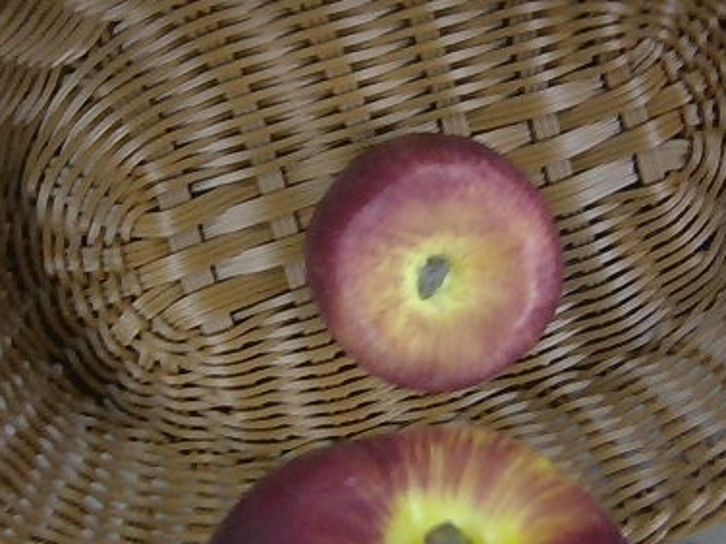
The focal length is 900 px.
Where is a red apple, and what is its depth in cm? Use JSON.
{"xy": [431, 242], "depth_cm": 24.4}
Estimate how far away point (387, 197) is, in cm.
24.6
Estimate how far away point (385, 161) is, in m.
0.254
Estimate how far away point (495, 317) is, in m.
0.247
